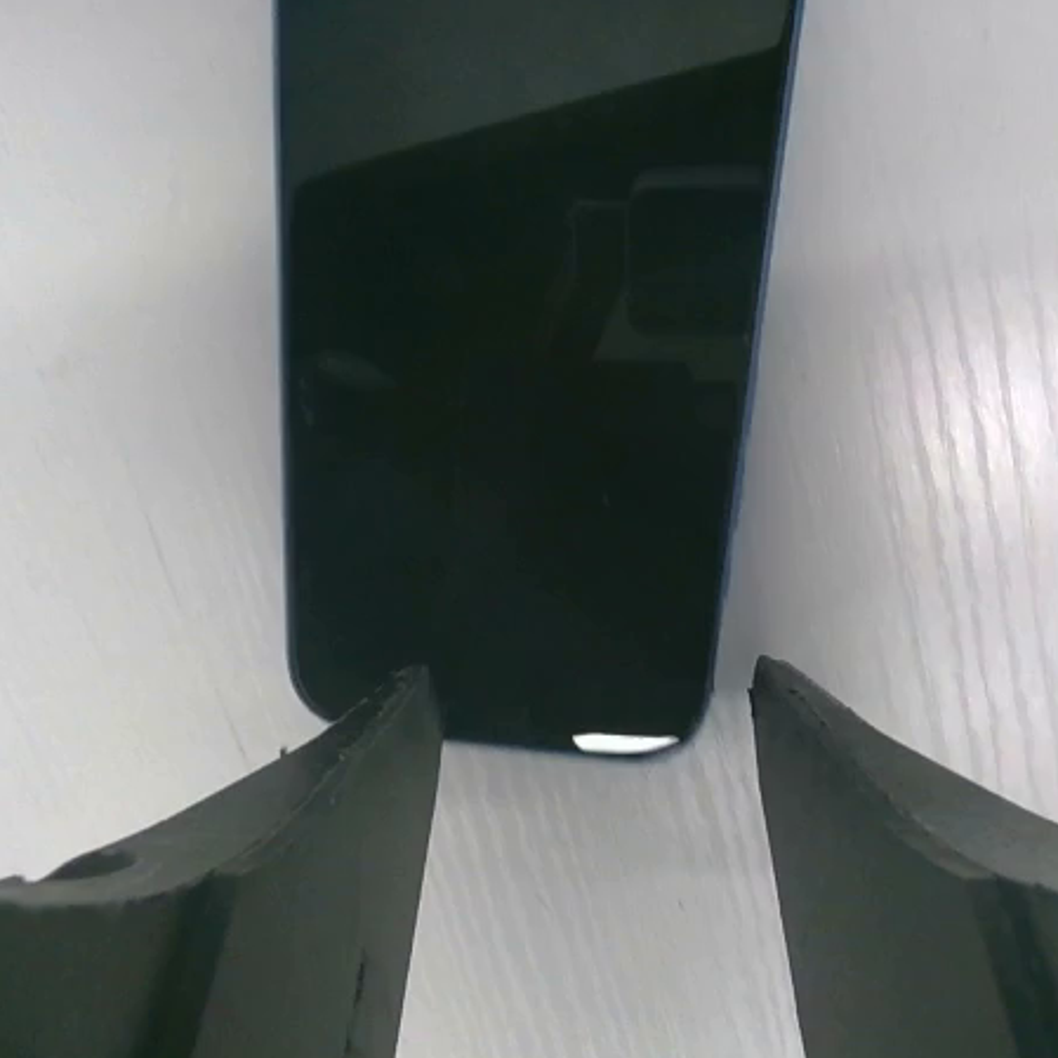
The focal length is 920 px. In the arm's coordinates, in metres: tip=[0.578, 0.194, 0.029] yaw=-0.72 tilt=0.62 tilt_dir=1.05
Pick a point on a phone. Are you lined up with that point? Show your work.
Phone: pixel (531, 180)
Where the gripper would land if lowered straight down: (594, 677)
Gap right in the picture ≈ -0.009 m
Gap up in the picture ≈ 0.075 m
Picture right, in the arm's axes = (cos(yaw), sin(yaw)) = (cos(-0.72), sin(-0.72)) = (0.752, -0.659)
Picture up, in the arm's axes = (-sin(yaw), cos(yaw)) = (0.659, 0.752)
Move = gap right × picture right + gap up × picture up = -0.009 × (0.752, -0.659) + 0.075 × (0.659, 0.752) = (0.043, 0.062) m
Target = tip + move = (0.578, 0.194) + (0.043, 0.062) = (0.621, 0.256) m
Length of the move = √(0.043² + 0.062²) = 0.075 m
Lined up (within 0.02 m)? 0.075 ≥ 0.02, so no
